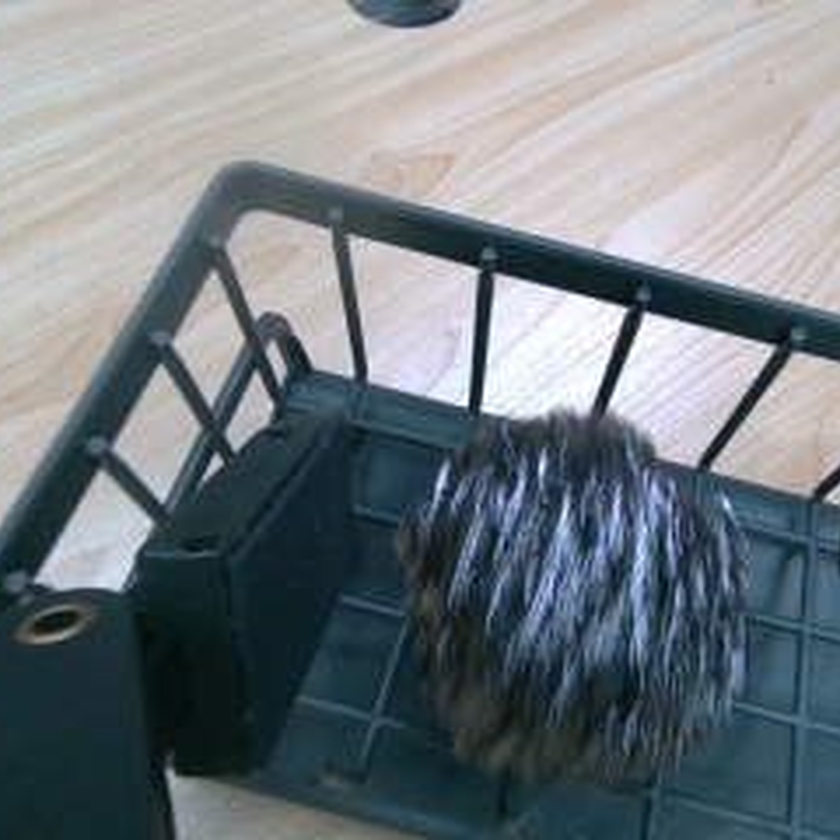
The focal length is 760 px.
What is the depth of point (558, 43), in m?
0.313
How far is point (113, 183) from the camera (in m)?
0.255
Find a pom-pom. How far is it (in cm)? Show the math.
Pixel: (575, 589)
Edge pixels: (572, 411), (572, 782)
Span in pixels = 782 - 411 = 371 px
Physical span ≈ 5.7 cm
Depth = focal length * physical span / span in pixels = 760 * 5.7 / 371 = 11.7 cm
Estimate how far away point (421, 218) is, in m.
0.127
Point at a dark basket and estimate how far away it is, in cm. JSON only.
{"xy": [691, 302], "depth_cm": 12.9}
